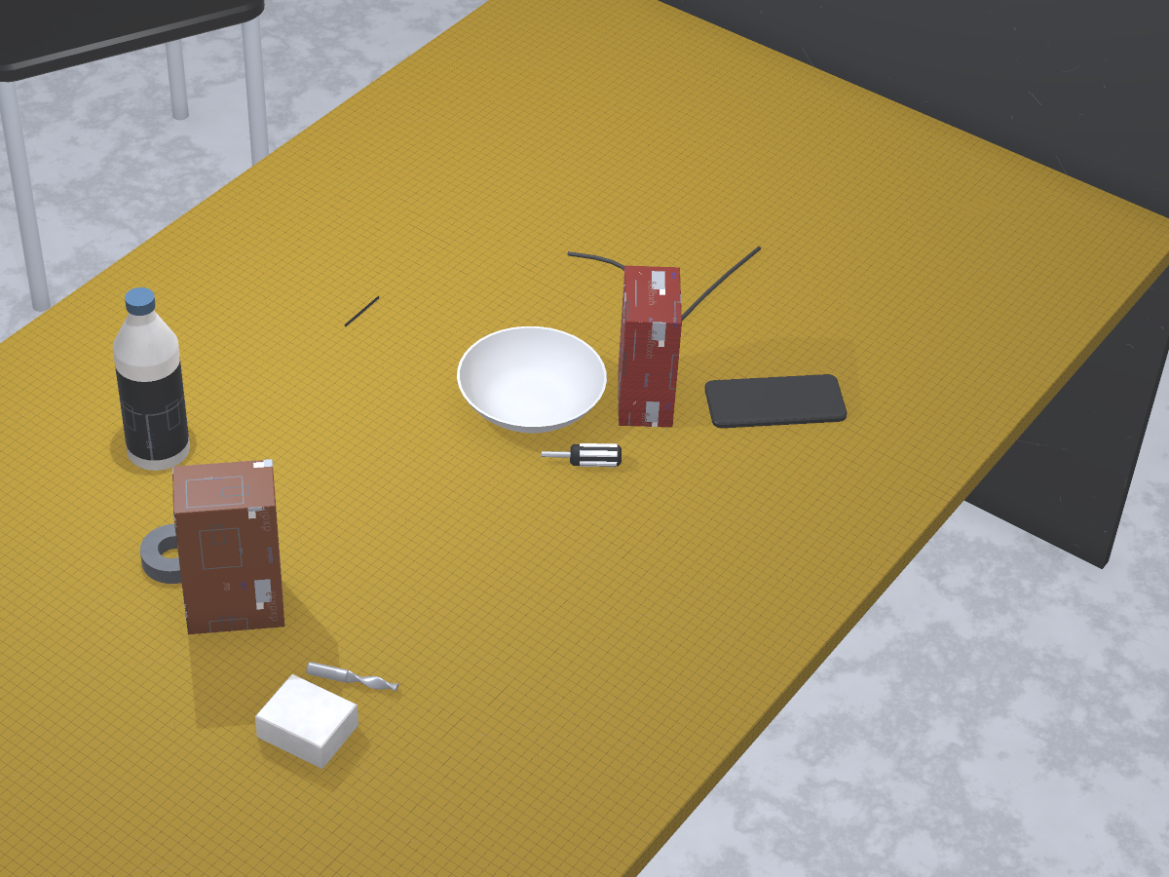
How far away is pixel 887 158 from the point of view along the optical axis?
9.676 feet

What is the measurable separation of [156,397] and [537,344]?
450 millimetres

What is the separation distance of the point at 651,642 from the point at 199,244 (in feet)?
2.673

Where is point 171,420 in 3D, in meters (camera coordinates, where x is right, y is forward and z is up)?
(-0.439, 2.452, 0.019)

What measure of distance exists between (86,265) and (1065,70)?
1.637m

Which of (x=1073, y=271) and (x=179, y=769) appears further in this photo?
(x=1073, y=271)

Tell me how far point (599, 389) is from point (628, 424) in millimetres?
51

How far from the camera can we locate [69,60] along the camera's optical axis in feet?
10.924

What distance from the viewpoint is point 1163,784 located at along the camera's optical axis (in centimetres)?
301.2

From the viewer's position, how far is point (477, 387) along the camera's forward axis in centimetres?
258.2

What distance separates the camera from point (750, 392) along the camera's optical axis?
8.548 ft

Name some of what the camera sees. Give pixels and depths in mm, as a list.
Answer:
- bowl [531, 378]: 2614 mm
- bottle [150, 386]: 2406 mm

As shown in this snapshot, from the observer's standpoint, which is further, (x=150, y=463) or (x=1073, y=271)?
(x=1073, y=271)

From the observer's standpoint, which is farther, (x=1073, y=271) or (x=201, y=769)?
(x=1073, y=271)

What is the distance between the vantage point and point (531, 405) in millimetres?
2581

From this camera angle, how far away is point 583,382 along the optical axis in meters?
2.594

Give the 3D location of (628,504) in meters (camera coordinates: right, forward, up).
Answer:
(0.048, 2.481, -0.071)

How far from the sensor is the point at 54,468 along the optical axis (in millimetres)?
2487
